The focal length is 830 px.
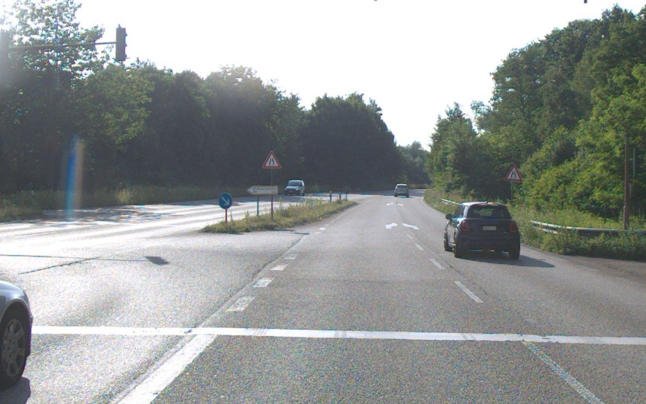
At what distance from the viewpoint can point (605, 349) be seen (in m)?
8.57

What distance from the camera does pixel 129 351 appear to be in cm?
829

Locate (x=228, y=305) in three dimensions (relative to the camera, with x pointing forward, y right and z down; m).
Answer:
(11.52, -1.28, 1.35)

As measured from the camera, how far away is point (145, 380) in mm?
6988

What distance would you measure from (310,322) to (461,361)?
2.79 metres

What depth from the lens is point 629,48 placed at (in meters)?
71.3

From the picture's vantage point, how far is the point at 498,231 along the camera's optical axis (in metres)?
20.8

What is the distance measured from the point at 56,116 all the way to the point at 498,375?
168 ft

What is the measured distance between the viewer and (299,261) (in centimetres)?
1920

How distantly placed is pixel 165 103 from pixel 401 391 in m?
74.9

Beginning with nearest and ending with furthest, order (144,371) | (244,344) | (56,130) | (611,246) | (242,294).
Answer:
1. (144,371)
2. (244,344)
3. (242,294)
4. (611,246)
5. (56,130)

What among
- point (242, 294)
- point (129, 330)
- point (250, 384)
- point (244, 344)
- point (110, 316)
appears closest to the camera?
point (250, 384)

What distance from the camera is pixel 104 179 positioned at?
6514 centimetres

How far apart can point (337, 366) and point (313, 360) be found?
1.15ft

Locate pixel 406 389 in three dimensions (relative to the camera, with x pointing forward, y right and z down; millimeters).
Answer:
(6677, 671, 1435)

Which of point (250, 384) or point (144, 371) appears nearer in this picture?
point (250, 384)

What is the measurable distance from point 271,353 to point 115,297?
4.93 m

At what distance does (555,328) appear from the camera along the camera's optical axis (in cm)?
999

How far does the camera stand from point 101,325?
985 centimetres

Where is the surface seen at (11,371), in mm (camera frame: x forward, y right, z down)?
(6730, -2437, 1267)

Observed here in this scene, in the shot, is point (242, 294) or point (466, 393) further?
point (242, 294)

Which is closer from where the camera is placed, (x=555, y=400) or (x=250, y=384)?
(x=555, y=400)

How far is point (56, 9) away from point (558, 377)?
5696cm
